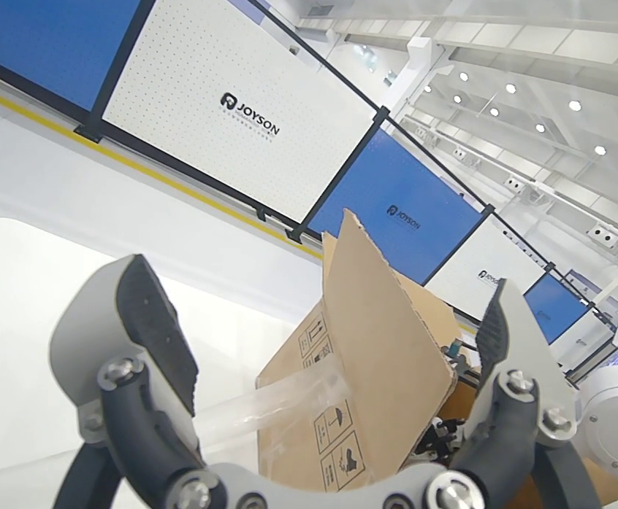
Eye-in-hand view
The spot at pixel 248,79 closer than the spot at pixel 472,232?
yep
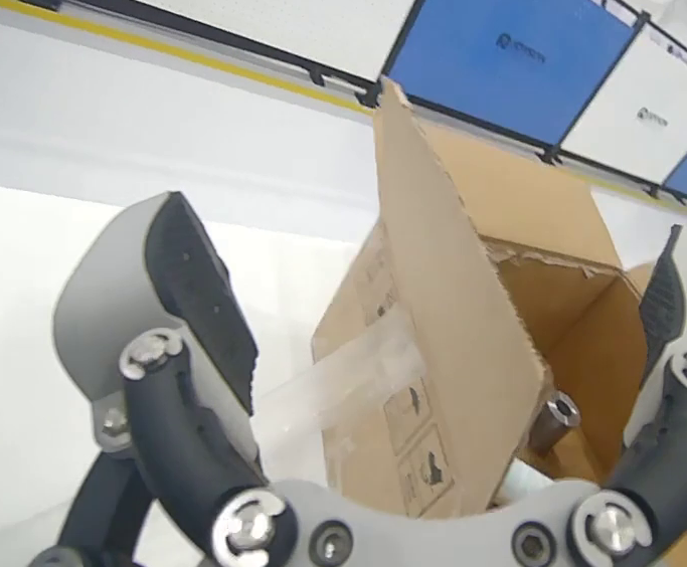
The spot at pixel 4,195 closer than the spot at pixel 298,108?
yep
